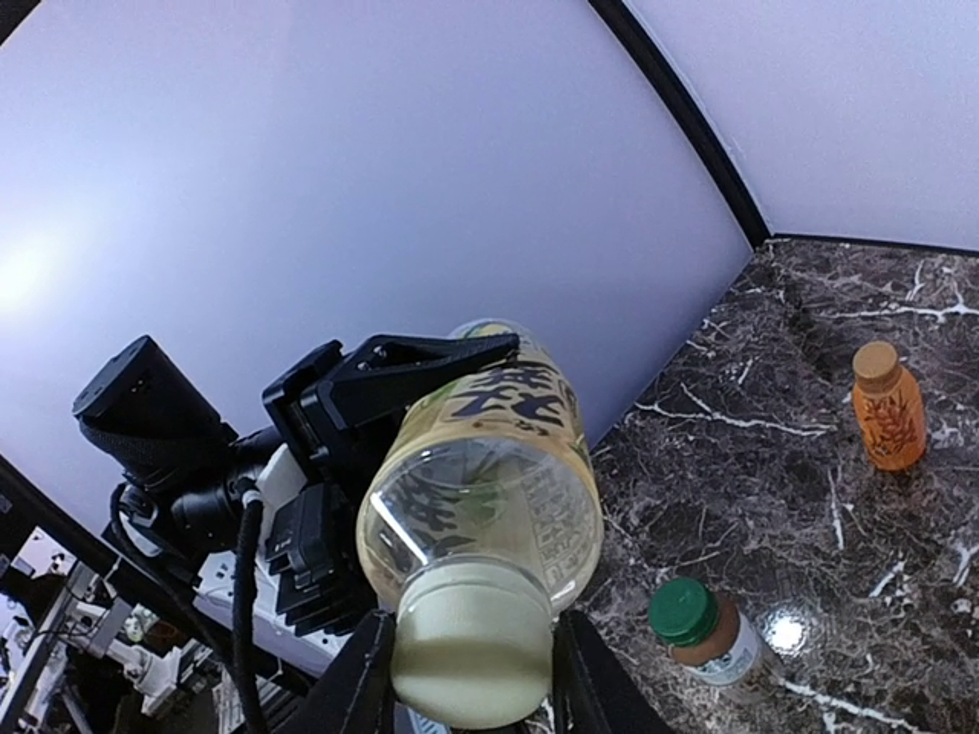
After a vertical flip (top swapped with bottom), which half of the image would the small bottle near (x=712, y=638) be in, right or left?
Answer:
right
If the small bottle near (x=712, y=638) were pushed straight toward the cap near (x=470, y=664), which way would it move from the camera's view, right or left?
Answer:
left
